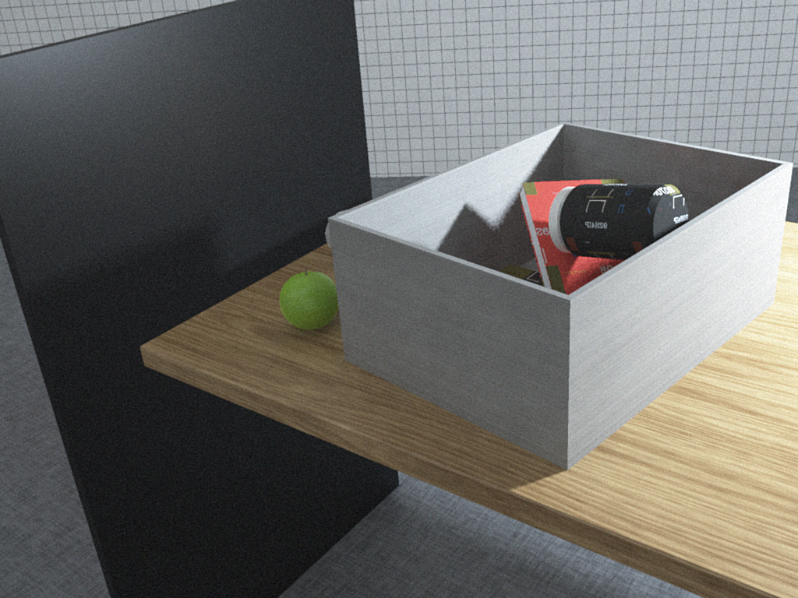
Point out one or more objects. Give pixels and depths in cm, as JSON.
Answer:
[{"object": "jar", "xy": [614, 218], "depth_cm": 87.5}]

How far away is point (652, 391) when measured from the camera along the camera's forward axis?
0.855 m

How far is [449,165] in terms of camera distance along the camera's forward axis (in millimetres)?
3854

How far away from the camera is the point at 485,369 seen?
2.646 ft

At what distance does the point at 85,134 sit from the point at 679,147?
758 millimetres

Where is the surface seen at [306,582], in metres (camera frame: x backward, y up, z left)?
(-1.768, -0.571, 0.186)

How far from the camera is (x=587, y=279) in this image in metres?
0.959

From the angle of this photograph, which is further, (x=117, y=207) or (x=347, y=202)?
(x=347, y=202)

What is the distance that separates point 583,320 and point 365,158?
99.2 cm

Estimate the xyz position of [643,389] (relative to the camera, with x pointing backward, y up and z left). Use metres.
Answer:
(-0.839, -0.087, -0.234)

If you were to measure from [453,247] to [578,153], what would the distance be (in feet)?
0.745

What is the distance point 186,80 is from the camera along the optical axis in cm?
127.8

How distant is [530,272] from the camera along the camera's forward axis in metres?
1.072

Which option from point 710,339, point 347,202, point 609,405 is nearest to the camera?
point 609,405

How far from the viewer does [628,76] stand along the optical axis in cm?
357.2

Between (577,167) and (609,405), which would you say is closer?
(609,405)

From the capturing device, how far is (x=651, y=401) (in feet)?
2.821

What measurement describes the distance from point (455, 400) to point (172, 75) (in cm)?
69.2
